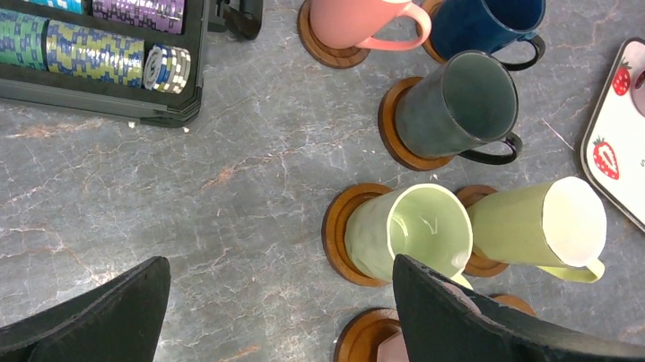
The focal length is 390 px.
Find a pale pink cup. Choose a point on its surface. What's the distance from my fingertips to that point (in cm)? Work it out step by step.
Where the fingertips would meet: pixel (279, 264), depth: about 14.9 cm
Pale pink cup: pixel (345, 20), depth: about 36.7 cm
Ahead = object depth - fingertip depth = 36.7 - 14.9 = 21.8 cm
Right of the fingertips: about 6.1 cm
Down from the fingertips: about -20.5 cm
Total distance = sqrt(ahead^2 + right^2 + down^2) = sqrt(21.8^2 + 6.1^2 + (-20.5)^2) = 30.5 cm
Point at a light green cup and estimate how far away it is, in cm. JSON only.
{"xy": [538, 223], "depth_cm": 33.9}
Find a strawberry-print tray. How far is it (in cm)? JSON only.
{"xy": [620, 143], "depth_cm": 55.9}
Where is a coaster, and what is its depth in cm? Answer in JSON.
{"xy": [374, 326], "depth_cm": 40.0}
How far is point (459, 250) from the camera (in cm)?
34.5
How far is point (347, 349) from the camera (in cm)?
38.6
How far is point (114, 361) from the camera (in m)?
0.100
